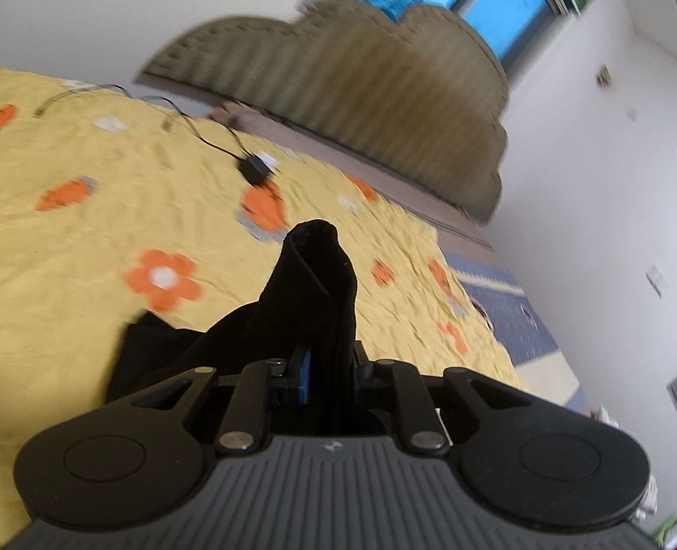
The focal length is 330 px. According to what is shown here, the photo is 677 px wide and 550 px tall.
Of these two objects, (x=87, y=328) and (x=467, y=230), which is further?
(x=467, y=230)

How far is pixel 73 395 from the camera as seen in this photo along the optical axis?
0.664 ft

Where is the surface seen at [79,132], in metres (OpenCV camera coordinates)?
(-0.464, -0.252, 0.401)

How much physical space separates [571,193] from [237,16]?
1930mm

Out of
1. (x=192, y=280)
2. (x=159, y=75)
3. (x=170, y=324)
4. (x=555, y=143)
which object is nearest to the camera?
(x=170, y=324)

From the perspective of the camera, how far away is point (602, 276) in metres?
1.32

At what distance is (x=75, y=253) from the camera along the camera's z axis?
0.947 ft

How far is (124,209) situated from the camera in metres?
0.38

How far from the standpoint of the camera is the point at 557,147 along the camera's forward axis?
1.64 meters

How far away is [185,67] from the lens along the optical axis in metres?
0.82

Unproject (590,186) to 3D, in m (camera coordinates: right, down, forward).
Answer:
(1.481, -0.507, 1.430)

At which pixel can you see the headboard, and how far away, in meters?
[364, 100], 1.150 meters

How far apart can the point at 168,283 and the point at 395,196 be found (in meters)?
1.09

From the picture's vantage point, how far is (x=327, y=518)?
1.63 inches

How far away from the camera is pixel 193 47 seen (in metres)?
0.78

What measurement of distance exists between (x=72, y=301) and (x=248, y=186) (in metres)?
0.42

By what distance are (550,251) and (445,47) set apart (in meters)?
1.30

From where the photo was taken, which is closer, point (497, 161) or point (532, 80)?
point (532, 80)
